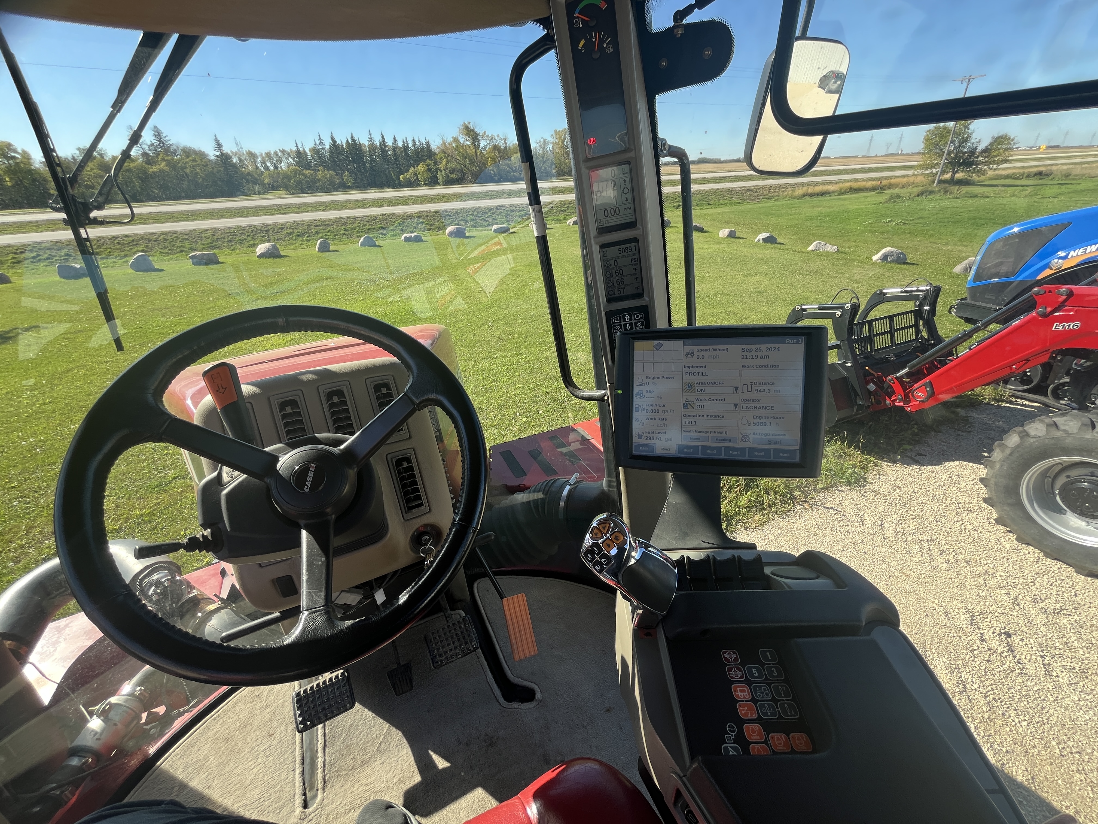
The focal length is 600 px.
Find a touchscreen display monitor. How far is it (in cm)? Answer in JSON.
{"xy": [723, 399], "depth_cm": 81.9}
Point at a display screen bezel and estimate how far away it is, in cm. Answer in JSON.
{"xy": [728, 465], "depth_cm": 83.0}
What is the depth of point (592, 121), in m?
1.099
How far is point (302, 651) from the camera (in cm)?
75.4
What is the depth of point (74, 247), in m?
0.882
